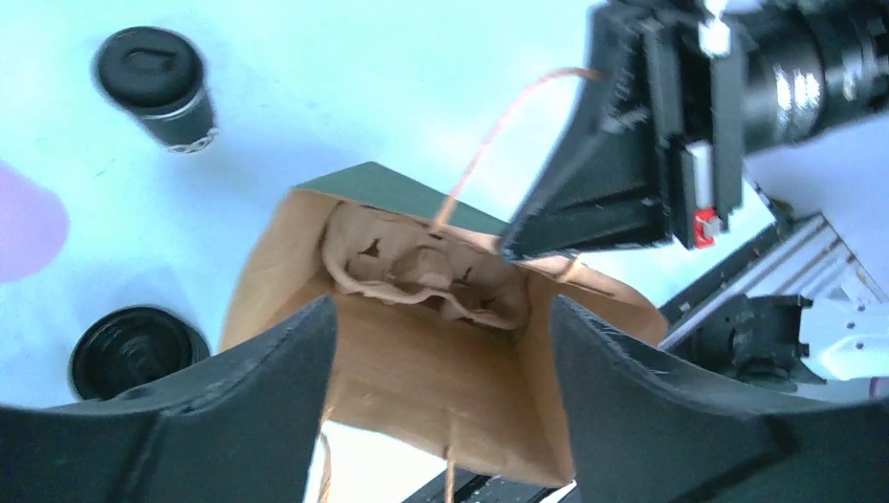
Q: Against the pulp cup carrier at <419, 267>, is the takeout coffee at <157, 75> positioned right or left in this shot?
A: left
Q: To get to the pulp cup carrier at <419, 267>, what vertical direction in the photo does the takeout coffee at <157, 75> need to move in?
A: down
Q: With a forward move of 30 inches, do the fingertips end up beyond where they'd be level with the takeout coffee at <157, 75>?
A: yes
